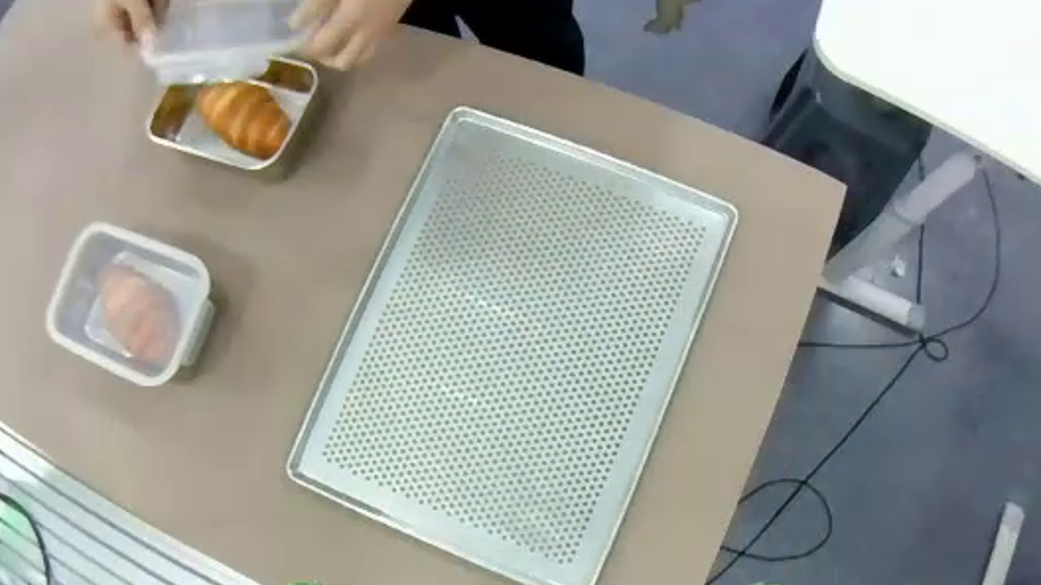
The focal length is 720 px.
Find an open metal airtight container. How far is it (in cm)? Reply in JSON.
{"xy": [178, 129], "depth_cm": 70.6}
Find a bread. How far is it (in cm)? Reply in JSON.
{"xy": [247, 117], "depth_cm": 66.2}
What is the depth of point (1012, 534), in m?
1.423
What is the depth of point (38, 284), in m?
0.702
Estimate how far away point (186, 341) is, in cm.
61.7
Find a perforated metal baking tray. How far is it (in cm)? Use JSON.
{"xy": [513, 347], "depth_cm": 66.3}
